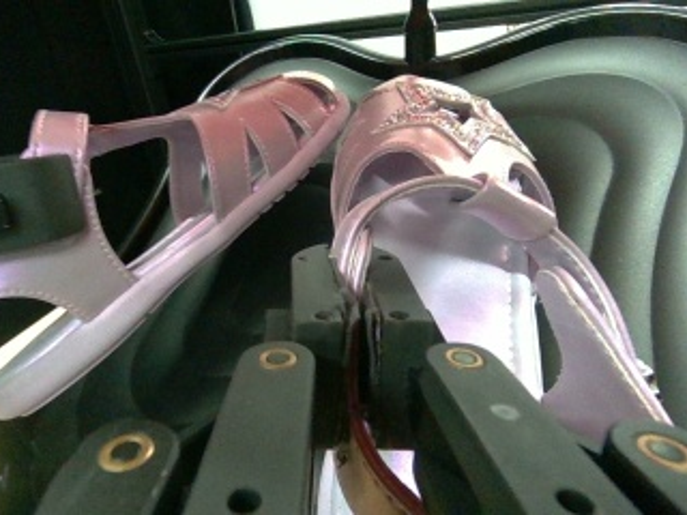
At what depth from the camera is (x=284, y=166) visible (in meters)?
0.169

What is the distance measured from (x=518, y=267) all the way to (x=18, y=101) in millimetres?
1215

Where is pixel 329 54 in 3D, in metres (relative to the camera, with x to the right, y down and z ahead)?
(-0.009, -0.121, 0.277)

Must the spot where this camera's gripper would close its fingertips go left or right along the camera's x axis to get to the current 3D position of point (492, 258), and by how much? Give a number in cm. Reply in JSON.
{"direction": "right", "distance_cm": 4.6}

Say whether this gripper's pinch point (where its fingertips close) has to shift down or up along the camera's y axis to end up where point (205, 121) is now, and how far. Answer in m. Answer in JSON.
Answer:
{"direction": "up", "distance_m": 0.053}

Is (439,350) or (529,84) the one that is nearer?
(439,350)

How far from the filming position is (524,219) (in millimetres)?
117

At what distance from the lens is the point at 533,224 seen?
0.386ft

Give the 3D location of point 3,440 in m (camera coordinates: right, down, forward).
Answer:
(-0.145, 0.078, 0.185)

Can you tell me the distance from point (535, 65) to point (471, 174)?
0.151 metres

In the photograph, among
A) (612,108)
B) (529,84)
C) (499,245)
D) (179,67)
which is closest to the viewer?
(499,245)

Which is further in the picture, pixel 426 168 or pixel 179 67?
pixel 179 67

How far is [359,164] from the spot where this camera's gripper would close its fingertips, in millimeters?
35

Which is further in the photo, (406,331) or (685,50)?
(685,50)

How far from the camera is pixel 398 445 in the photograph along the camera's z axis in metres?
0.081

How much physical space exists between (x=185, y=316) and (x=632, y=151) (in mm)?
203

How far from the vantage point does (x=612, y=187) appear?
187 millimetres

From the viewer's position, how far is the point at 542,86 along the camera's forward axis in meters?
0.225

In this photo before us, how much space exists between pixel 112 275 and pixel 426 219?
10.3 centimetres

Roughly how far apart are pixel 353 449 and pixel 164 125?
0.135 metres

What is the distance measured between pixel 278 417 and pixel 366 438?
0.027 m

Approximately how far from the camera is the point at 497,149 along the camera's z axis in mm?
131

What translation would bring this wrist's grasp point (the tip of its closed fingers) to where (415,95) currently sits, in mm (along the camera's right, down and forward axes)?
(23, -55, 30)

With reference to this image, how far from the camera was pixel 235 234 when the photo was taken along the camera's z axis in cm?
16.2

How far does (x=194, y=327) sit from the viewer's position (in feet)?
0.709

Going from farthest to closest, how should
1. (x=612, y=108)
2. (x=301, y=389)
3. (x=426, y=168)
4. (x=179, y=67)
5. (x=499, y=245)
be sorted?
(x=179, y=67) → (x=612, y=108) → (x=499, y=245) → (x=426, y=168) → (x=301, y=389)

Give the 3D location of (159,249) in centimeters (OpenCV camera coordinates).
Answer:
(-6.4, -0.3, 15.8)
